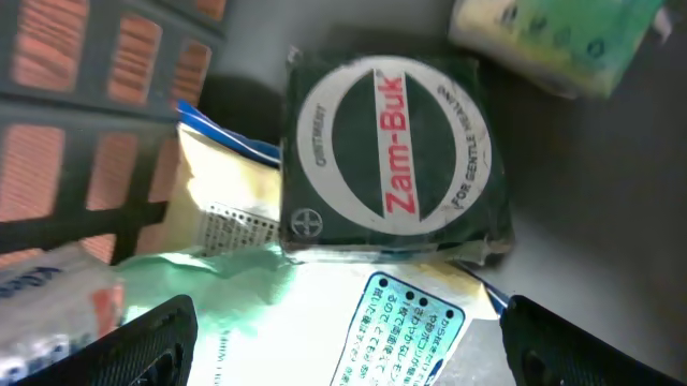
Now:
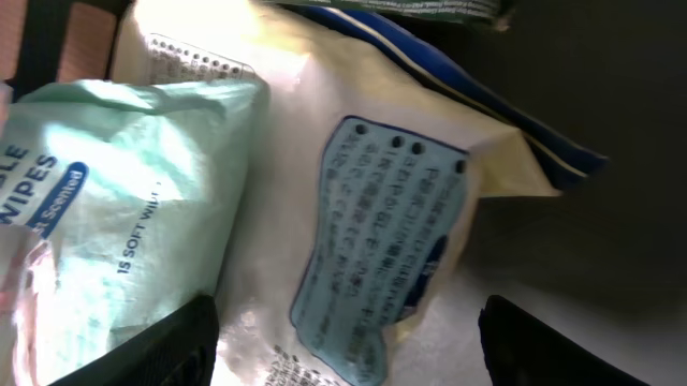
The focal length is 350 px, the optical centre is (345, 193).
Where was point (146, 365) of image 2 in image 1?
on the gripper
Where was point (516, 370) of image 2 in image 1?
on the gripper
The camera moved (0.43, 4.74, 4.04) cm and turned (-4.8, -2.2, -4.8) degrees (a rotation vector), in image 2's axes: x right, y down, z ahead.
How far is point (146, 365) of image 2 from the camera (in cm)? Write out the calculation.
Same point in image 1: it moves with the camera, so can't triangulate
Depth by eye: about 6.7 cm
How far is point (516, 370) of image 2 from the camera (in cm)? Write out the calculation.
Same point in image 1: it moves with the camera, so can't triangulate
Depth by eye: about 7.2 cm
